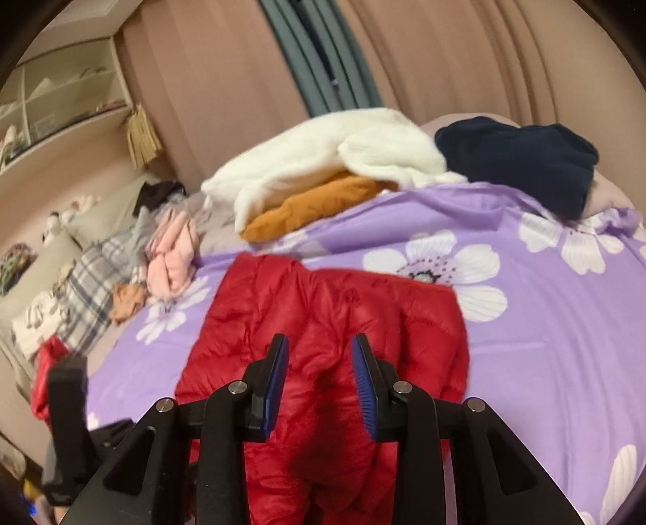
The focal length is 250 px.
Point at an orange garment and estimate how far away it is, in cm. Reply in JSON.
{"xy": [346, 190], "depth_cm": 43.2}
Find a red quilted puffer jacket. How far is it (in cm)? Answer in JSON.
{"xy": [348, 467], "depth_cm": 11.0}
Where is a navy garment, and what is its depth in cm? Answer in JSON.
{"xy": [505, 162], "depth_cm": 30.3}
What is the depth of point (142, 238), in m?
0.620
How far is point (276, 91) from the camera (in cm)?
98.1
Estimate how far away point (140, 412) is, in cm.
30.2
